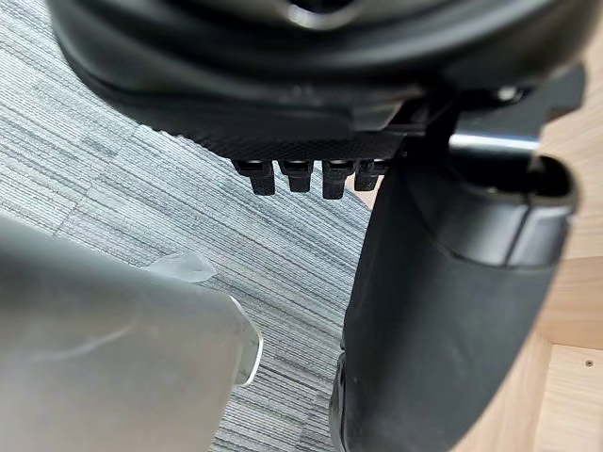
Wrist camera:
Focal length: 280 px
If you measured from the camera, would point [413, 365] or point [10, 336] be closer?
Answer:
Point [413, 365]
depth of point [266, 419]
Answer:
467 mm
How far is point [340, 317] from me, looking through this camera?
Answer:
546 mm
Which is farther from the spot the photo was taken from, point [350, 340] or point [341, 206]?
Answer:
Point [341, 206]
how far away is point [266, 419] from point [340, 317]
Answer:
212 mm
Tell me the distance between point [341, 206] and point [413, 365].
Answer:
540 mm
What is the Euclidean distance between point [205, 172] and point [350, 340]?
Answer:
484 mm
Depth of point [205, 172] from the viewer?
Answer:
488 mm
